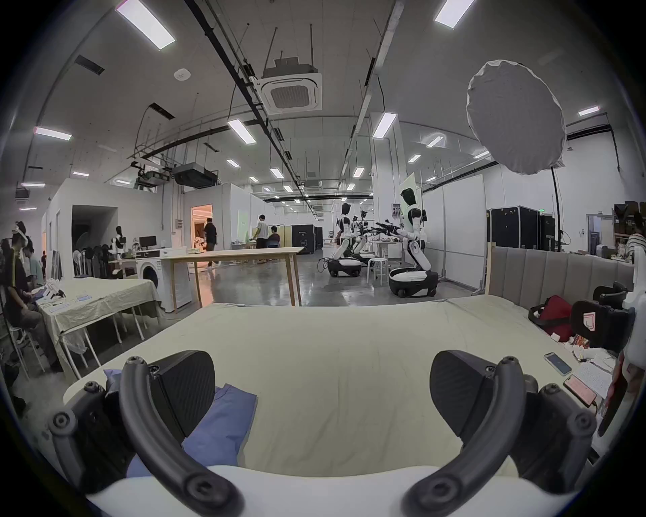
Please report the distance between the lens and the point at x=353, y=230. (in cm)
~398 centimetres
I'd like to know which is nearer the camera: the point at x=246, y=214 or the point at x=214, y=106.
the point at x=214, y=106
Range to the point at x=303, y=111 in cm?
~502 centimetres
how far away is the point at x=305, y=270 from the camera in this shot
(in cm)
~515 centimetres
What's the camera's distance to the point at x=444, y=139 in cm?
~574 centimetres
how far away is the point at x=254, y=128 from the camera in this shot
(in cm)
~524 centimetres
